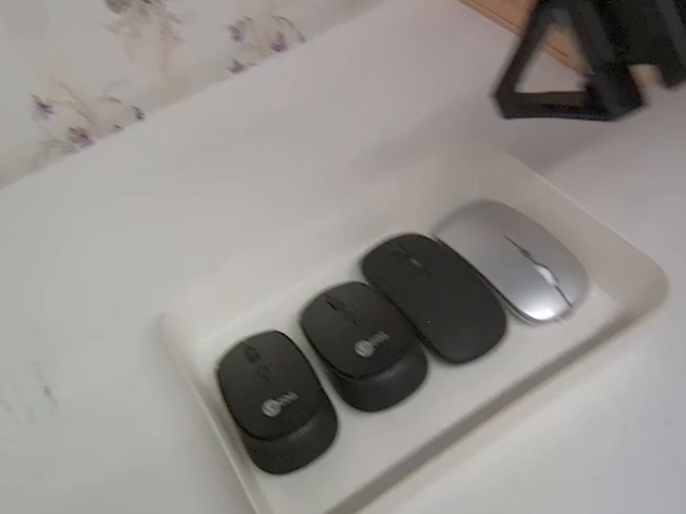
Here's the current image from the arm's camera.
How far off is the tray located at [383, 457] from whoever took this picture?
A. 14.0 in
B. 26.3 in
A

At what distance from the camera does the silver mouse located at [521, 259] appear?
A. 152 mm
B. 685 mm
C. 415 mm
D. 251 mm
C

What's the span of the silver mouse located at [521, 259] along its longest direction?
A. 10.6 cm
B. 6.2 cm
A

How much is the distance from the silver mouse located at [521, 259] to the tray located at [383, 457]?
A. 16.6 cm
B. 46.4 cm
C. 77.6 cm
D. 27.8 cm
A

